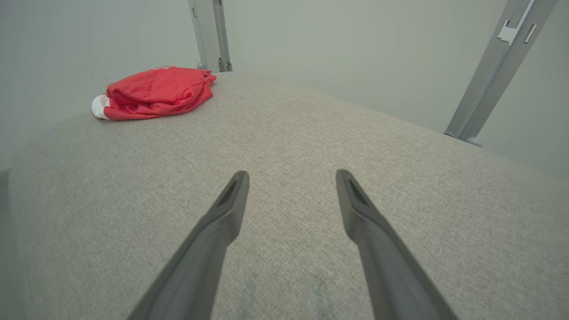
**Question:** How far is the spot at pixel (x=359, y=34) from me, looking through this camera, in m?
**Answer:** 0.616 m.

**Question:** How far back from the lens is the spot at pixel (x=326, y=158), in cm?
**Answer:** 25.7 cm.

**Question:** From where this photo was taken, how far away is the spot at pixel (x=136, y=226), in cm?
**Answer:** 19.8 cm.

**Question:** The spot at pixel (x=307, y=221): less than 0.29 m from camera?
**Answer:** Yep.

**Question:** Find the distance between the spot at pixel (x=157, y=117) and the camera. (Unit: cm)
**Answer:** 34.7 cm.

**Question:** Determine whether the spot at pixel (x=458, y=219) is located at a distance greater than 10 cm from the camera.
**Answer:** Yep.

